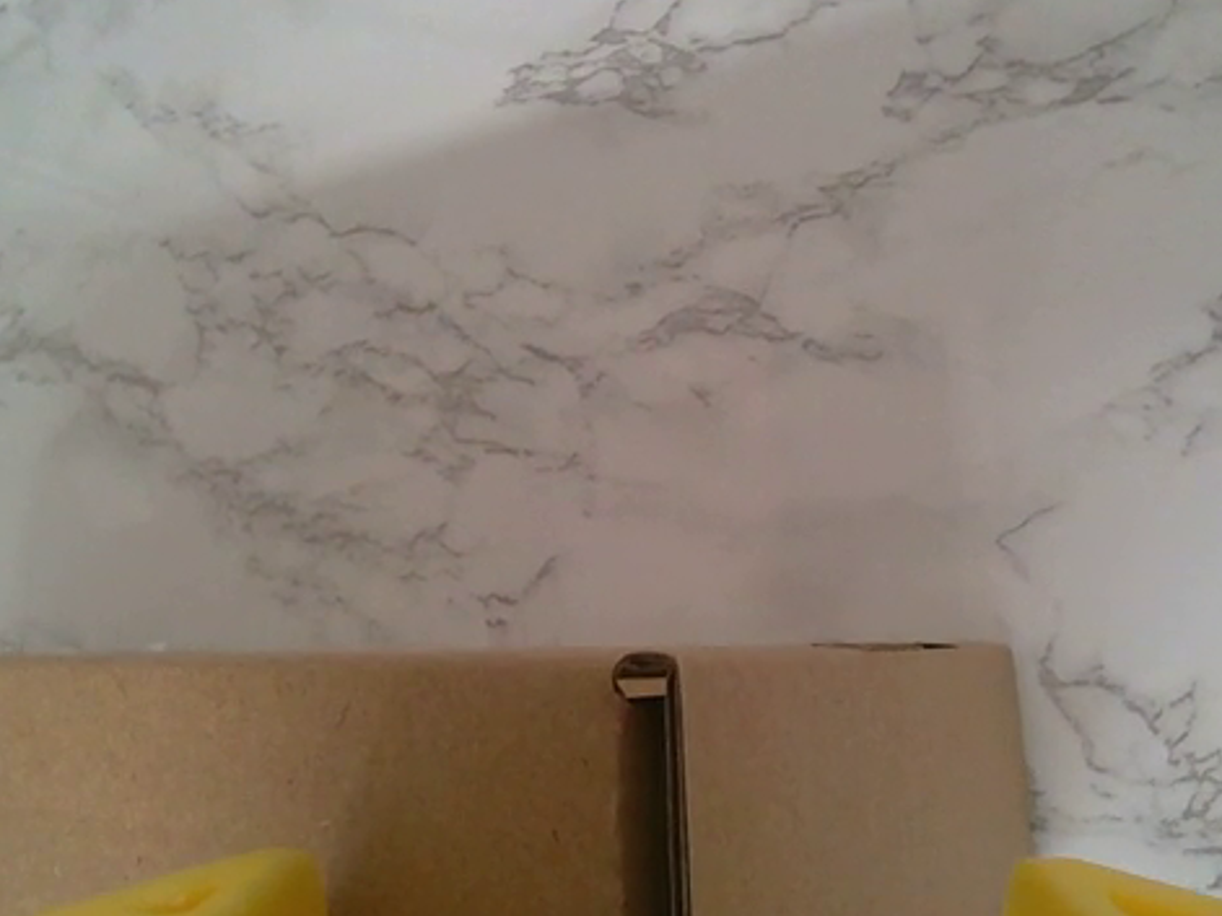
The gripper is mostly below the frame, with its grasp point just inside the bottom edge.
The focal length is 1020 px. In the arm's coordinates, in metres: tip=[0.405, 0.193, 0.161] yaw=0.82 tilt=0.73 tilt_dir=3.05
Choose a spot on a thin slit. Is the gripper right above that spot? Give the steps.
Thin slit: pixel (660, 862)
Going straight down, the gripper lands at: (662, 903)
Error right in the image ≈ 0.004 m
Error up in the image ≈ 0.005 m
Image right, in the arm's axes = (cos(yaw), sin(yaw)) = (cos(0.82), sin(0.82)) = (0.682, 0.731)
Image up, in the arm's axes = (-sin(yaw), cos(yaw)) = (-0.731, 0.682)
Move = error right · image right + error up · image up = 0.004 · (0.682, 0.731) + 0.005 · (-0.731, 0.682) = (-0.001, 0.006) m
Goal = tip + move = (0.405, 0.193) + (-0.001, 0.006) = (0.404, 0.199) m
Distance to move = √((-0.001)² + 0.006²) = 0.006 m
Lined up (within 0.02 m)? 0.006 < 0.02, so yes
